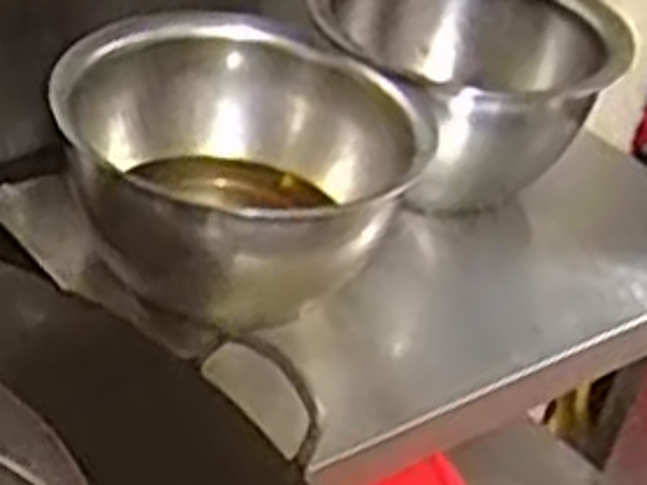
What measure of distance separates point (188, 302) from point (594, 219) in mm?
593

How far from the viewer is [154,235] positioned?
112.6 centimetres

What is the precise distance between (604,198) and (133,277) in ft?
2.03

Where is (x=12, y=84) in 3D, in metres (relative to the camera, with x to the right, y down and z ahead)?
(-0.255, -0.130, 1.162)

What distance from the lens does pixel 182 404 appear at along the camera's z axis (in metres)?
0.80

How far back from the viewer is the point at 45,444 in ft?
2.28

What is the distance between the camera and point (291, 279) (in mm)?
1146

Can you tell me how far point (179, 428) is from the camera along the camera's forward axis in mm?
798

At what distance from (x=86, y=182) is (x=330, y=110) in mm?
223

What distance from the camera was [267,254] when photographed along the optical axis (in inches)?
43.65

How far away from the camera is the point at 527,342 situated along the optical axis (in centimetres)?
136.1

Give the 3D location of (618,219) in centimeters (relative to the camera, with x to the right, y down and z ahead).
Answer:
(30.7, -2.3, 157.7)

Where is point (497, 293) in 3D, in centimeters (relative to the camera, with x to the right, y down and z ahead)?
(16.0, 4.9, 137.9)

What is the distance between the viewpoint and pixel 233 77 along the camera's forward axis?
3.948 feet

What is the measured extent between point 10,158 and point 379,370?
38.0 centimetres

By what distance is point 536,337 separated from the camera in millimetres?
1362
